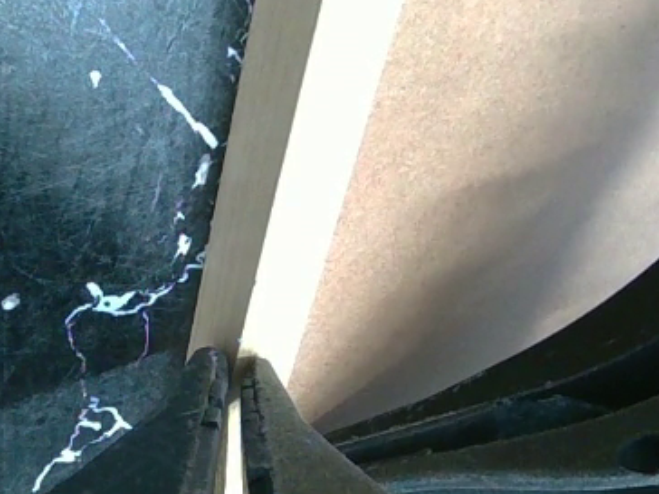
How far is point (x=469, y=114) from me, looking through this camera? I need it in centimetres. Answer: ~15.7 centimetres
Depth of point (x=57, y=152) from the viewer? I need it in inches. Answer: ~4.3 inches
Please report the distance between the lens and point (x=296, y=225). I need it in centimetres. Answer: ~13.2 centimetres
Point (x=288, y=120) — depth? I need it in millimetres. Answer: ~119 millimetres
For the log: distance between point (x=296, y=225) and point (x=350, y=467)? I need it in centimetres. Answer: ~5.2 centimetres
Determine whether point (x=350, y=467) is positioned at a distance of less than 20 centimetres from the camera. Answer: Yes
